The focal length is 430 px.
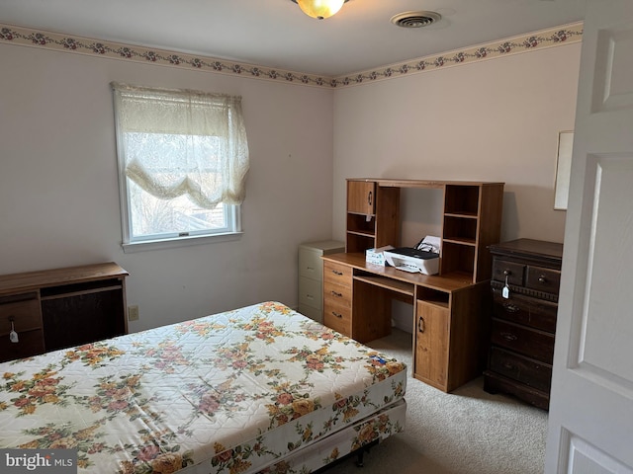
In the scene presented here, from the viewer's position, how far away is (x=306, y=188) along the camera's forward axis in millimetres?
4316

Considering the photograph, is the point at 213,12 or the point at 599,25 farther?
the point at 213,12

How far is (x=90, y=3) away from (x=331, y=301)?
2765 millimetres

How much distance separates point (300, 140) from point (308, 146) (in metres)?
0.11

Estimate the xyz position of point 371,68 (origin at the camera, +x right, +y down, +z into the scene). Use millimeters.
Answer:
(499, -1534, 3900)

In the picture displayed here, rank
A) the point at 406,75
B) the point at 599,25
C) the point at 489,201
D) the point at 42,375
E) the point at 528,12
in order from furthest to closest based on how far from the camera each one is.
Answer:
the point at 406,75, the point at 489,201, the point at 528,12, the point at 42,375, the point at 599,25

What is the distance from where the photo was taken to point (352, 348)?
7.95ft

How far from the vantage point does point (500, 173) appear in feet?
10.3

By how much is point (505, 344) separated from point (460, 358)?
1.10 feet

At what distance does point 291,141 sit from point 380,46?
1294 millimetres

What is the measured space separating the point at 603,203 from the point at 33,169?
129 inches

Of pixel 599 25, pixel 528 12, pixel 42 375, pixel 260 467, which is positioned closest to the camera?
pixel 599 25

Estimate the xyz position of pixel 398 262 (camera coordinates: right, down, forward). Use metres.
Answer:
(0.64, 0.20, 3.38)

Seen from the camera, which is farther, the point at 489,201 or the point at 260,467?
the point at 489,201

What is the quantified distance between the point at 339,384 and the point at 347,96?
305 cm

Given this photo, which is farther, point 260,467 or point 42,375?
point 42,375

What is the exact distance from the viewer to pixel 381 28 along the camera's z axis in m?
2.75

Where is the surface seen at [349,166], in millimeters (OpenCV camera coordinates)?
(334, -714, 4328)

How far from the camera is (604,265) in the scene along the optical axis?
1112mm

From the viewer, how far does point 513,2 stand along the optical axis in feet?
7.55

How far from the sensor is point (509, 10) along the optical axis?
242 cm

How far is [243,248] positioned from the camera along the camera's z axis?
13.1 ft

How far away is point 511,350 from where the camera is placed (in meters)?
2.74
